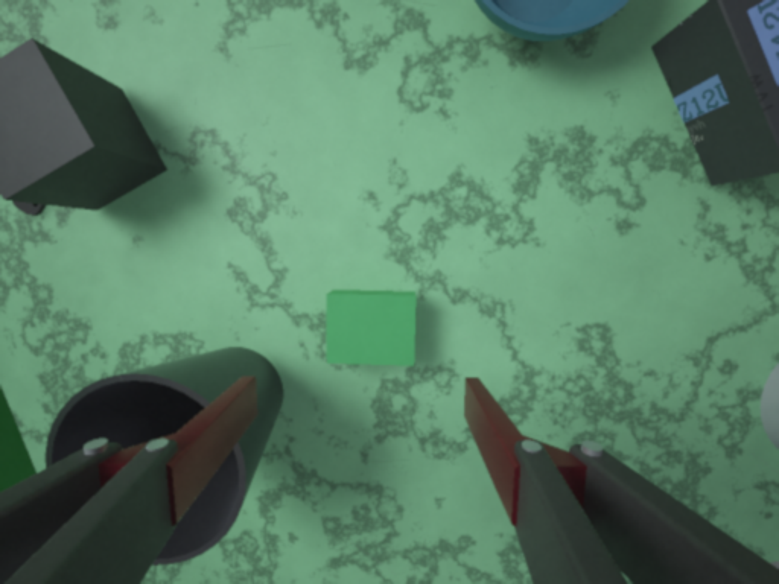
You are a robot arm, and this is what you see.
Question: Work out how much the end effector should move sideways and vertically to point at the box at (728, 85).
Answer: 180 mm to the right; 136 mm up

Question: Tell me the end-effector-frame translation to the cup at (168, 412).
Answer: 124 mm to the left; 44 mm down; 74 mm forward

Question: the block at (372, 327) relative to the jaws, all three axes please
Answer: 1 mm to the right; 9 mm up; 73 mm forward

Question: How far must the arm move sideways so the gripper is aligned with the block at (67, 133)?
Answer: 143 mm to the left

Question: To get the tool pointing straight at the spot at (467, 431), which way do I go and by how much?
Answer: 64 mm to the right; 67 mm down

Question: Estimate the sideways and vertical offset of the spot at (52, 300) from the gripper's line of sight.
Answer: 214 mm to the left; 20 mm up

Question: distance left right from fingers to the spot at (557, 384)?
Answer: 121 mm to the right

